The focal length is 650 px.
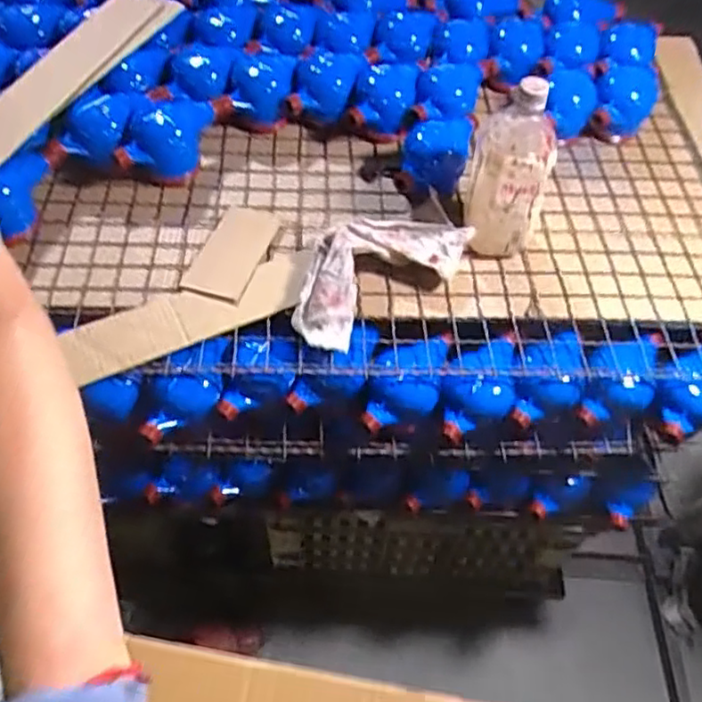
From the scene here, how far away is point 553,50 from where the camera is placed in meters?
0.970

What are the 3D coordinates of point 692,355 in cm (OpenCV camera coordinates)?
(40.3, 0.5, 76.4)

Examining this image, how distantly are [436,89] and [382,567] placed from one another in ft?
2.539

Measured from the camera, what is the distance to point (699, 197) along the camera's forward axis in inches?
35.11

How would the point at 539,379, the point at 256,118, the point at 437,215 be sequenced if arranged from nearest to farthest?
the point at 539,379 < the point at 437,215 < the point at 256,118

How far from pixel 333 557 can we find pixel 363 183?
2.004 ft

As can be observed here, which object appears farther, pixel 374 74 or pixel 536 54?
pixel 536 54

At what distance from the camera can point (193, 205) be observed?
85.1 cm

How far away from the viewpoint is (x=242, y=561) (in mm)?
1184

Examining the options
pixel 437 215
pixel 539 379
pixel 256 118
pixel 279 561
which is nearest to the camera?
pixel 539 379

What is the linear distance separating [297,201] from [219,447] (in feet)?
1.146

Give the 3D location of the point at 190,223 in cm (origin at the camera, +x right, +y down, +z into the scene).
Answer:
(-20.9, -16.6, 84.1)

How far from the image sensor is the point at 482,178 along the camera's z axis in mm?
745

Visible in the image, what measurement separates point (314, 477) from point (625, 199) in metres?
0.568

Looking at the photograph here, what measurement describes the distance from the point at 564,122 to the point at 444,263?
33.4cm

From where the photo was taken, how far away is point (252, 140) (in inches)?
36.44

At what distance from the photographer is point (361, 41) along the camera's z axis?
3.352 feet

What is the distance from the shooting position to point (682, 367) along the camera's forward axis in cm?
75.9

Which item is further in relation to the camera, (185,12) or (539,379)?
(185,12)

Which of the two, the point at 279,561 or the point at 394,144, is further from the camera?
the point at 279,561

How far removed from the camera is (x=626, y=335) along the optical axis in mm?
768

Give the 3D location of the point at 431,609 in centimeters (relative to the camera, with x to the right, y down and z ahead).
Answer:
(14.8, 47.6, 119.1)

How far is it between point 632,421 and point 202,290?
1.731 feet
